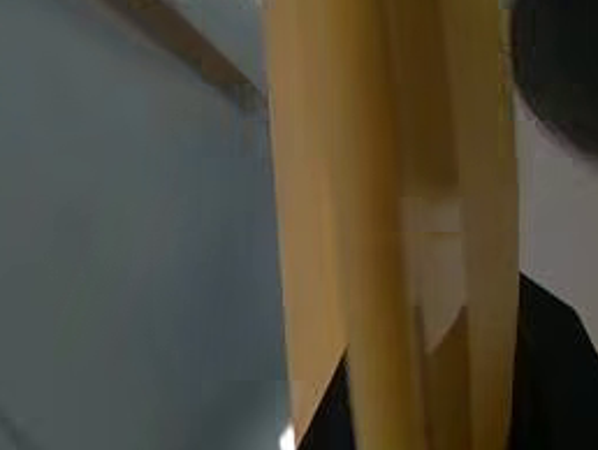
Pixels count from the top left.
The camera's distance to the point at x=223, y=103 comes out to 38.4 inches.
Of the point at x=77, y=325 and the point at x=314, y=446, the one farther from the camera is the point at x=77, y=325.
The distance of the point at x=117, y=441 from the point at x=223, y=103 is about 13.8 inches.
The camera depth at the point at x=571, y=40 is 33.4 inches.
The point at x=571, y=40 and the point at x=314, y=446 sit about 32.9 inches from each other.
